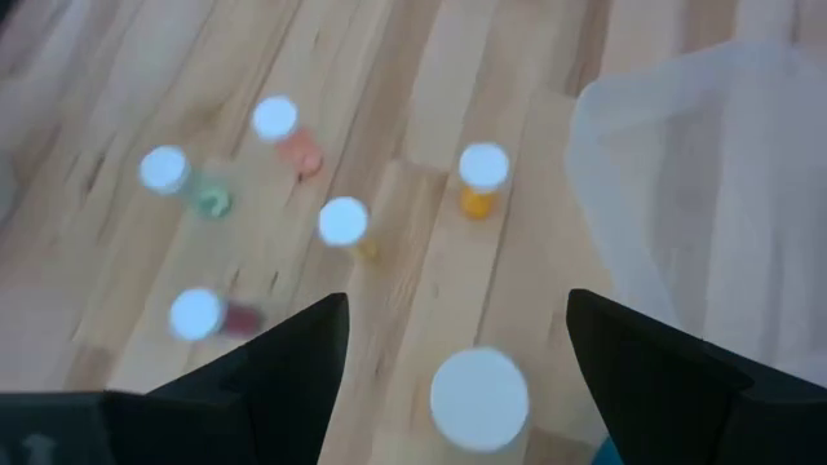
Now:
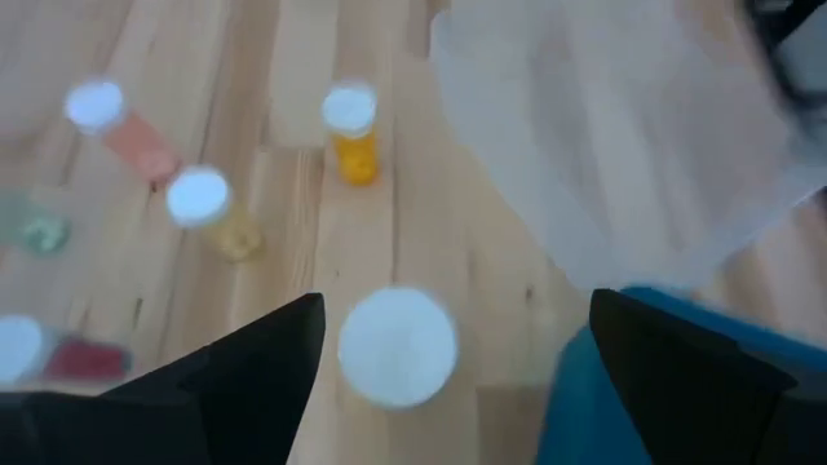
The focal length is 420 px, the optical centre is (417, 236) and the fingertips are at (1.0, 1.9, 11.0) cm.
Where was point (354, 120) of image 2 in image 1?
[485, 179]
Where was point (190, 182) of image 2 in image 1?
[337, 207]
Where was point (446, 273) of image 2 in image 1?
[531, 322]
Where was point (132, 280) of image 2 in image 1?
[272, 255]
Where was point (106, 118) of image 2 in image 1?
[282, 132]
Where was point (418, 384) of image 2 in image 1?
[491, 431]
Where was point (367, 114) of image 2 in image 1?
[498, 176]
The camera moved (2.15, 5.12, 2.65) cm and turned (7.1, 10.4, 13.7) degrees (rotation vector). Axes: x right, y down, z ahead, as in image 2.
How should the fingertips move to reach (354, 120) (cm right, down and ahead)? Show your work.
Same point in image 1: (485, 179)
Lens distortion: small
With the camera's turn undone = (485, 179) rotated by (-7.1, -10.4, -13.7) degrees = (400, 226)
Parallax in y = 226 − 120 = 106 px
Pixels from centre = 226 − 236 = -10 px
Depth = (focal length × move down − pixels from centre × move ahead) / parallax = (420 × 5.12 − (-10) × 2.65) / 106 = (2150.4 − (-26.5)) / 106 = 2176.9 / 106 = 20.5 cm
Right of the camera = (x − centre x) × depth / focal length = (354 − 417) × 20.5 / 420 = -3.1 cm
Down from the camera = (y − centre y) × depth / focal length = (120 − 236) × 20.5 / 420 = -5.7 cm
From the fingertips = (right, down, depth) − fingertips = (-3.1, -5.7, 20.5) − (1.0, 1.9, 11.0) = (-4.1, -7.6, 9.5) cm
If I closed now, would that point be between the fingertips? no
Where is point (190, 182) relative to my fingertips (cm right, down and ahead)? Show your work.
Same point in image 1: (337, 207)
Lens distortion: small
With the camera's turn undone = (337, 207) rotated by (-7.1, -10.4, -13.7) degrees = (256, 289)
Parallax in y = 289 − 182 = 107 px
Pixels from centre = 289 − 236 = 53 px
Depth = (focal length × move down − pixels from centre × move ahead) / parallax = (420 × 5.12 − 53 × 2.65) / 107 = (2150.4 − 140.45) / 107 = 2009.95 / 107 = 18.8 cm
Right of the camera = (x − centre x) × depth / focal length = (190 − 417) × 18.8 / 420 = -10.2 cm
Down from the camera = (y − centre y) × depth / focal length = (182 − 236) × 18.8 / 420 = -2.4 cm
From the fingertips = (right, down, depth) − fingertips = (-10.2, -2.4, 18.8) − (1.0, 1.9, 11.0) = (-11.2, -4.3, 7.8) cm
If I closed now, would that point be between the fingertips? no
